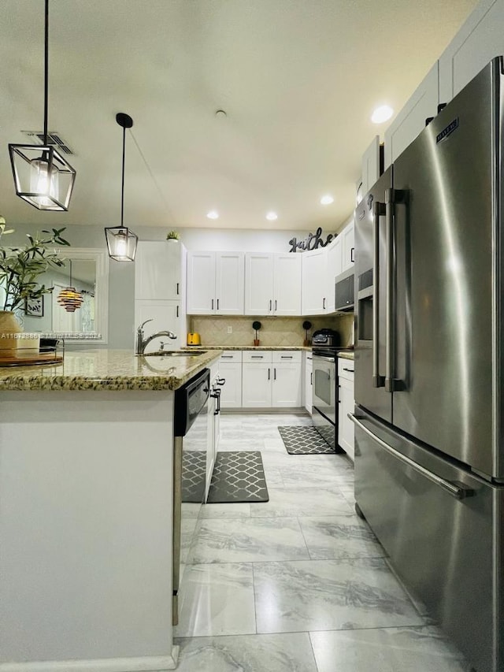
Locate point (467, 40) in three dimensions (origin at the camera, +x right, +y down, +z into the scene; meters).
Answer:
(0.80, -1.09, 1.10)

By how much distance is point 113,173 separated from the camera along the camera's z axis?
3.42m

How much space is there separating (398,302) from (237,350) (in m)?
3.15

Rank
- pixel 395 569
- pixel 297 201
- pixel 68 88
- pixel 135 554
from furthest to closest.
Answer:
pixel 297 201 > pixel 68 88 > pixel 395 569 > pixel 135 554

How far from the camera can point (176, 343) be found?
4.23 metres

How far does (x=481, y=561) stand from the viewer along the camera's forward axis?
2.74 feet

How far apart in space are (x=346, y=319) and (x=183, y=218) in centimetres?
292

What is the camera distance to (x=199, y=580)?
1.30 metres

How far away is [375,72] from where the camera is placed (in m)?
2.07

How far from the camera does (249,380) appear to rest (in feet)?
14.1

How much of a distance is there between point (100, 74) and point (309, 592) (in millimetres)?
3356

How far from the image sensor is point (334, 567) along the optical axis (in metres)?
1.38

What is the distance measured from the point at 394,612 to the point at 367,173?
7.52 feet

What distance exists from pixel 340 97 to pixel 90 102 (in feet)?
6.53

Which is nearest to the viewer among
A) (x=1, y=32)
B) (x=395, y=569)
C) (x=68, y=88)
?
(x=395, y=569)

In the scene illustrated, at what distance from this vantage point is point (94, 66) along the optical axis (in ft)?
6.83

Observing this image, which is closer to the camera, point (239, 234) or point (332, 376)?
point (332, 376)

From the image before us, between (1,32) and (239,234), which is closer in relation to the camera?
(1,32)

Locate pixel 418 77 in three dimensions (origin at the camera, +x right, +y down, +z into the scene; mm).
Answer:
(1167, -1809, 2090)

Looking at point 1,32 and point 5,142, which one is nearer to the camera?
point 1,32

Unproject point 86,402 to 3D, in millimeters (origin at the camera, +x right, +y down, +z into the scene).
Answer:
(-494, 197, 889)

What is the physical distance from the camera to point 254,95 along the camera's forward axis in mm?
2291

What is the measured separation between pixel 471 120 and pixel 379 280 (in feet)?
2.04
